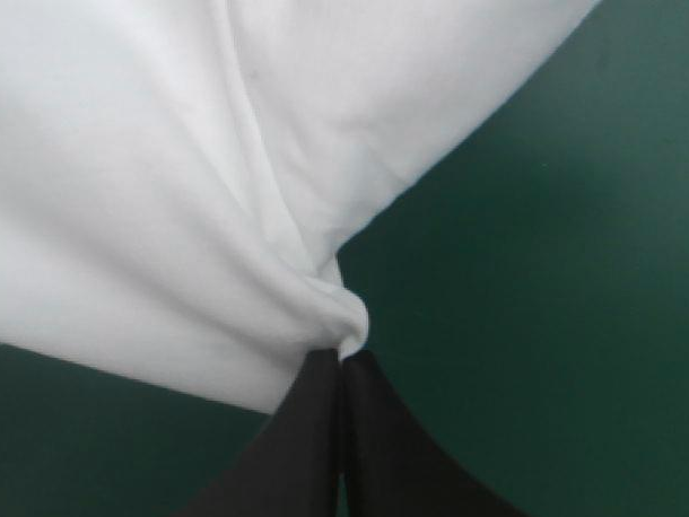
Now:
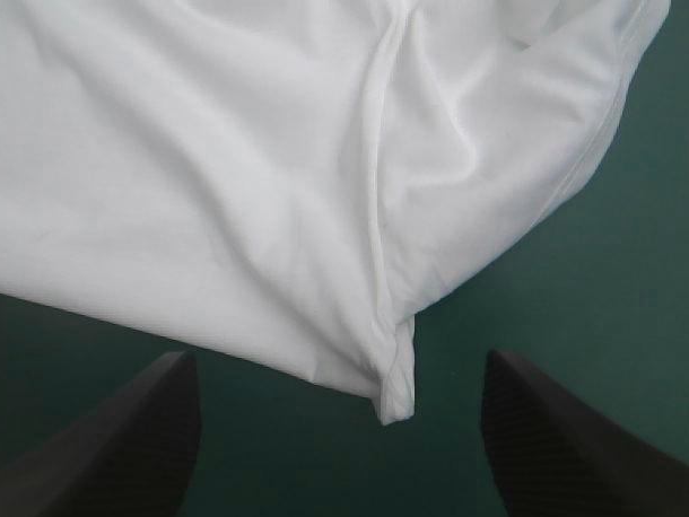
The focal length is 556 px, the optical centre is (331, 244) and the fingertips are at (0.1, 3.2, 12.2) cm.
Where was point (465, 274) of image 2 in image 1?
[441, 150]
